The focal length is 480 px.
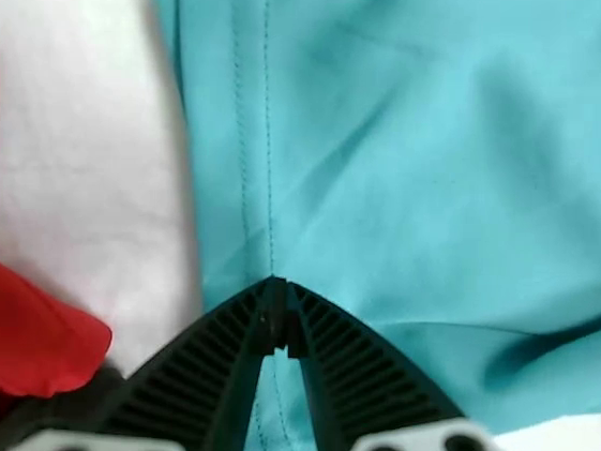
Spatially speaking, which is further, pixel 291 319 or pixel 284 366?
pixel 284 366

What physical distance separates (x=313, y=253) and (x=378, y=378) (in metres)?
0.05

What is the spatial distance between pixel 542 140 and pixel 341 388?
85 millimetres

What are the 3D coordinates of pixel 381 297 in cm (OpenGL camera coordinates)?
(2.4, -2.1, -14.1)

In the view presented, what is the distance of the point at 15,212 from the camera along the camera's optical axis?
145mm

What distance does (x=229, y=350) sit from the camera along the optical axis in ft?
0.33

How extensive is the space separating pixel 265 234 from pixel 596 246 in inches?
3.66

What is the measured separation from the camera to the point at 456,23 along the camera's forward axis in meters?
0.12

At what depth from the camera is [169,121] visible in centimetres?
13.4

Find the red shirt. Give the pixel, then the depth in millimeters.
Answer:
(20, 336), 129 millimeters

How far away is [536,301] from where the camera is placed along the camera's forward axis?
5.60 inches

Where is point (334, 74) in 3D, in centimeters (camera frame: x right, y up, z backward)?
(0.9, 3.8, -12.1)

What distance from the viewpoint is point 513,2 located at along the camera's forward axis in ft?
0.38

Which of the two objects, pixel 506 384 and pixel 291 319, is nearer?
pixel 291 319

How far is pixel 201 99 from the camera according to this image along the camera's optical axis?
0.387 ft

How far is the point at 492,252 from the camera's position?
0.14m

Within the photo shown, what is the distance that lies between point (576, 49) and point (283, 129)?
3.13 inches
